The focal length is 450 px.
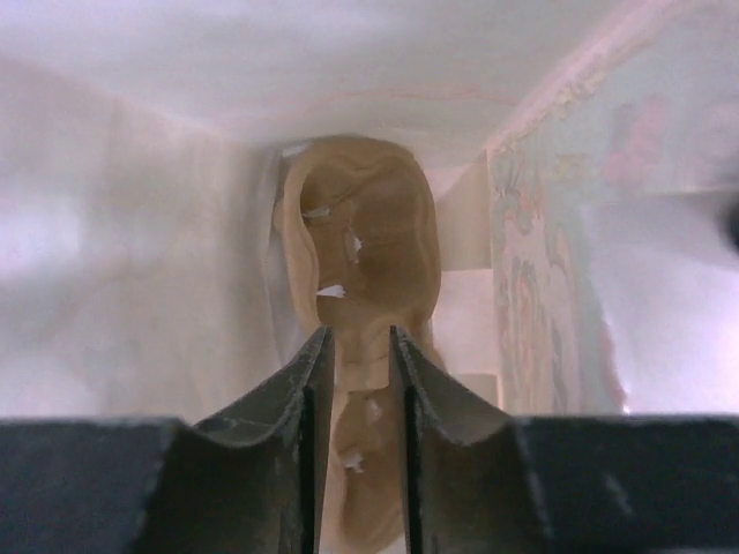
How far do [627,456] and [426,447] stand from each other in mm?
45

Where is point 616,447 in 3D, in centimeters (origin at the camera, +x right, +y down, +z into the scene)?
(1.8, 1.2, 3.3)

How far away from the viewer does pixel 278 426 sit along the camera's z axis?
0.073 m

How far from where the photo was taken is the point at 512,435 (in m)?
0.038

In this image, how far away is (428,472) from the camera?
7.0 cm

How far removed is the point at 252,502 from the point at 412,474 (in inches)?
1.87

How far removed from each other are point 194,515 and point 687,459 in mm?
42

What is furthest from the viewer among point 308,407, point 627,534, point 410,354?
point 410,354

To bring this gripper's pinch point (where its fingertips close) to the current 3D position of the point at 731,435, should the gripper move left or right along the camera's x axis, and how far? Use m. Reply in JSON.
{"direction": "right", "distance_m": 0.029}

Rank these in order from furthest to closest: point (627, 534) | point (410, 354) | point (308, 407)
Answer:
point (410, 354) > point (308, 407) > point (627, 534)

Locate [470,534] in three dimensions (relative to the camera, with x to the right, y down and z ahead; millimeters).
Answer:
(13, 32, 55)

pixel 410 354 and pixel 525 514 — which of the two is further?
pixel 410 354

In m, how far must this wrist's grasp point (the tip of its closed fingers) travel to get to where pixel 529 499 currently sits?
0.113

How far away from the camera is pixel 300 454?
8.5cm

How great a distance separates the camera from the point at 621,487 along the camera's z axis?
3.1 centimetres

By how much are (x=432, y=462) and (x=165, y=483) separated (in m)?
0.042

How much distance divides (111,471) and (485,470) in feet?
0.107

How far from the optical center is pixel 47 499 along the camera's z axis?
0.031 metres

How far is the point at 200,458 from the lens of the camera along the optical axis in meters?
0.040

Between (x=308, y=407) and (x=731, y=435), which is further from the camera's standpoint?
(x=308, y=407)

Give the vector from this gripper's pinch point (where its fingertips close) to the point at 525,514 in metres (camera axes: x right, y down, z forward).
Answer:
(0.015, -0.001, -0.111)

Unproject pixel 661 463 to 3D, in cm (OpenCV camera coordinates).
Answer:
(2.1, 1.3, 3.2)

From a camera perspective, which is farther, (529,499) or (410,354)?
(410,354)

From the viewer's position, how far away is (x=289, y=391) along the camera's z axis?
0.309 feet

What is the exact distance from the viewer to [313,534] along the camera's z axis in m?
0.102
